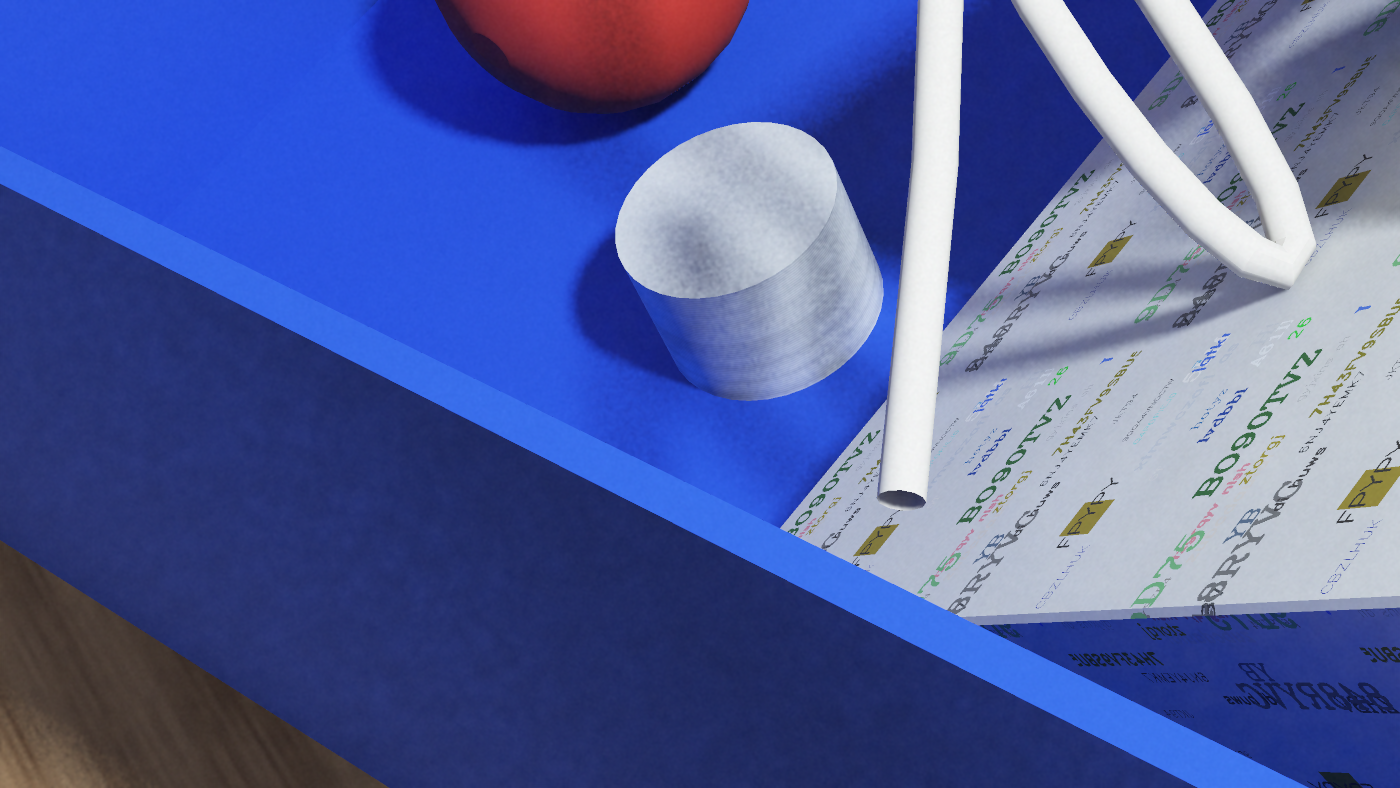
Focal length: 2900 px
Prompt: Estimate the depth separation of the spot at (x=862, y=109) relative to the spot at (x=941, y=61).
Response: by 19.8cm

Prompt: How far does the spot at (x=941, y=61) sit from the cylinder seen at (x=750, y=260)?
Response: They're about 14.3cm apart.

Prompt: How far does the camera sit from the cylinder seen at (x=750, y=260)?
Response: The depth is 50.5cm.

